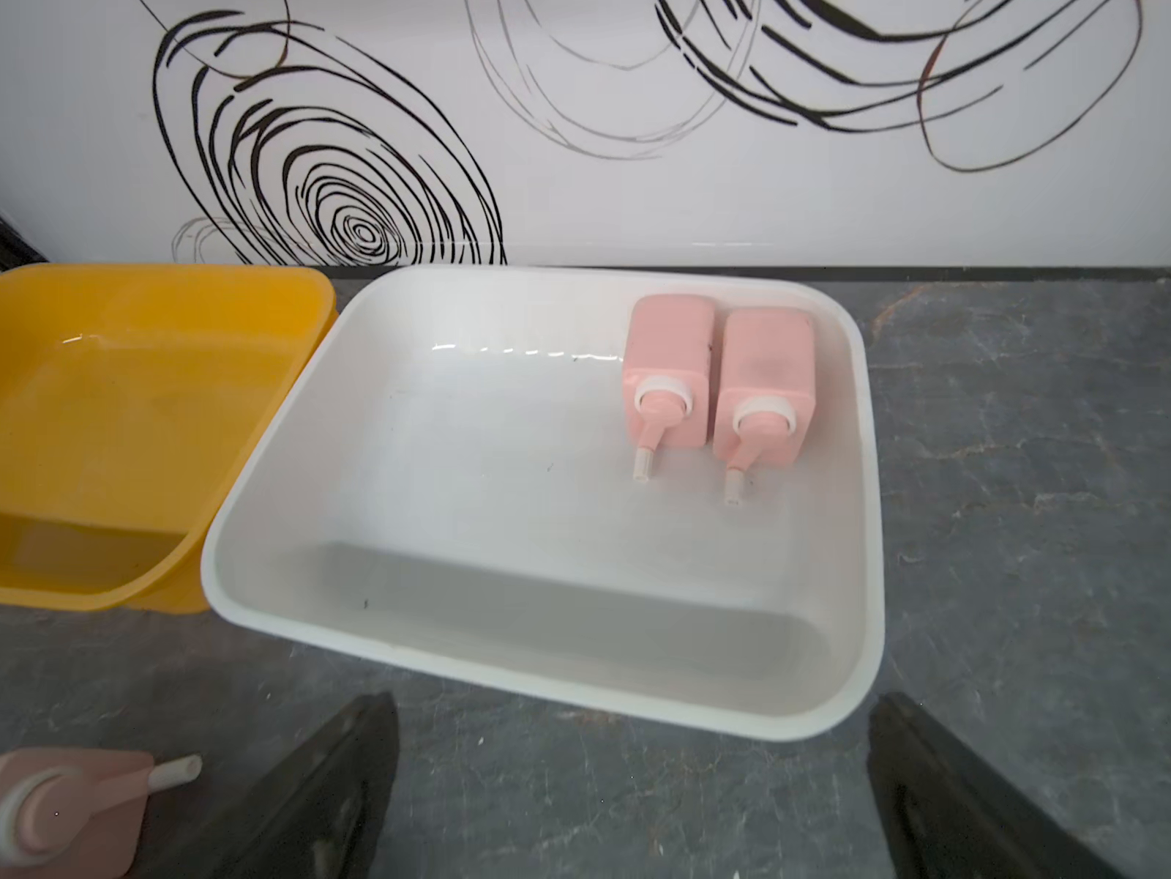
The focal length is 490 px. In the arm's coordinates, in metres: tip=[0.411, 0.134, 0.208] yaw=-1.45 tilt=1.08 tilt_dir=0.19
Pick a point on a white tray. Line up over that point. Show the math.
White tray: at (550, 683)
Going straight down, the gripper lands at: (682, 772)
Error right in the picture ~ -0.053 m
Error up in the picture ~ 0.028 m
Picture right, in the arm's axes = (cos(yaw), sin(yaw)) = (cos(-1.45), sin(-1.45)) = (0.121, -0.993)
Picture up, in the arm's axes = (-sin(yaw), cos(yaw)) = (0.993, 0.121)
Move = error right * picture right + error up * picture up = -0.053 * (0.121, -0.993) + 0.028 * (0.993, 0.121) = (0.021, 0.056) m
New position = tip + move = (0.411, 0.134) + (0.021, 0.056) = (0.432, 0.190) m
Distance to move = sqrt(0.021**2 + 0.056**2) = 0.060 m
Already lined up (within 0.02 m)? 0.060 >= 0.02, so no
